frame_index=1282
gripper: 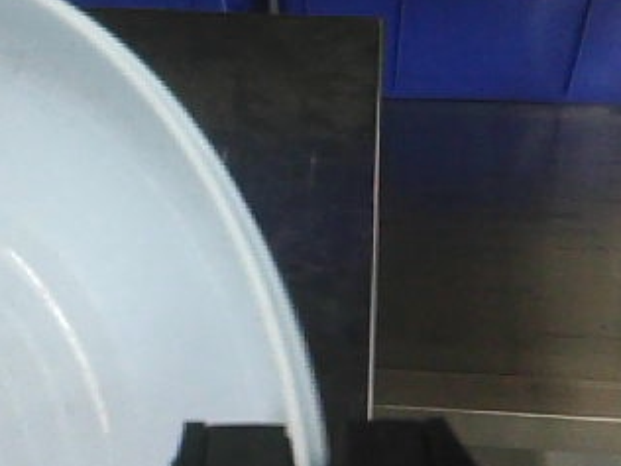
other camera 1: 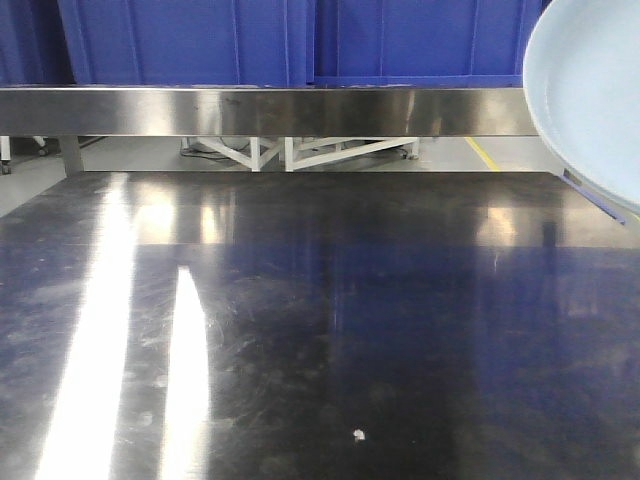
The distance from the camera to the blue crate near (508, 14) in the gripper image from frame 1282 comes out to 1.033 m.
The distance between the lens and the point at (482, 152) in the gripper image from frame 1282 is 1.079 m.
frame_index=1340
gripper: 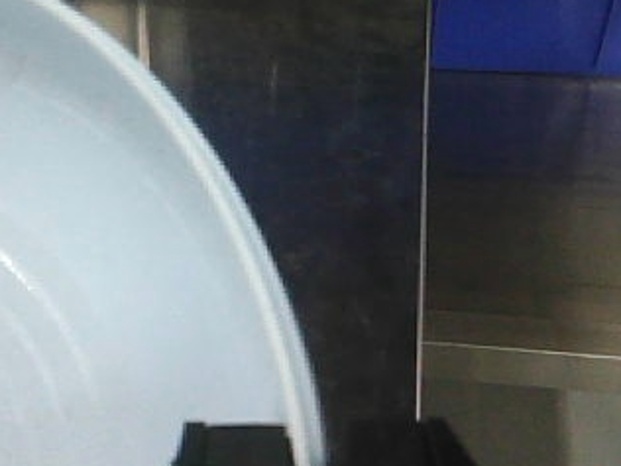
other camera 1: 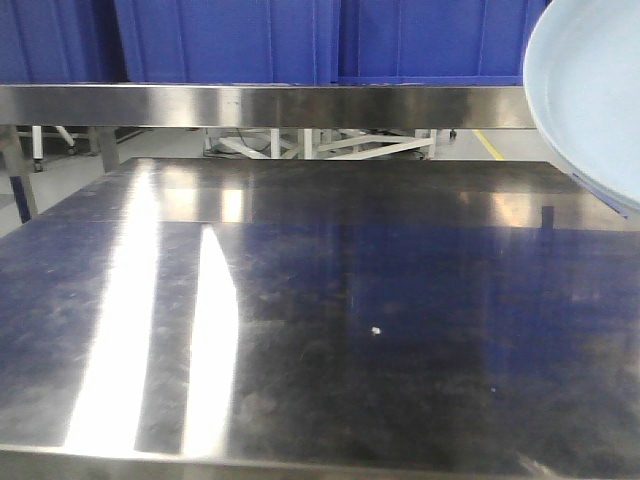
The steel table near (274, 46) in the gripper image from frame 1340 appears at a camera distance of 0.527 m.
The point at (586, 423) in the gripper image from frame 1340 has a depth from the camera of 1.294 m.
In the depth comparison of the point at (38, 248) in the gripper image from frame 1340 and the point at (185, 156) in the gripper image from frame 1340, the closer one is the point at (185, 156) in the gripper image from frame 1340.
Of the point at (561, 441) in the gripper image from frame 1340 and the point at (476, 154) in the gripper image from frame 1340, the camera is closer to the point at (476, 154) in the gripper image from frame 1340.
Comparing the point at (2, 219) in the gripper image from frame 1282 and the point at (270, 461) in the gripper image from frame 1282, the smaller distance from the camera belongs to the point at (270, 461) in the gripper image from frame 1282.
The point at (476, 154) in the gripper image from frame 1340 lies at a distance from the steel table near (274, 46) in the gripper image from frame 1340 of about 0.590 m.
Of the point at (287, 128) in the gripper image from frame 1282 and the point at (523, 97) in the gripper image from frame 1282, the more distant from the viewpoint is the point at (523, 97) in the gripper image from frame 1282.
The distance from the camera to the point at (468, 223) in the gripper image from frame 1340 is 1.005 m.
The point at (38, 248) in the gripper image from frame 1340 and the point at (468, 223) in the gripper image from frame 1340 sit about 0.856 m from each other.
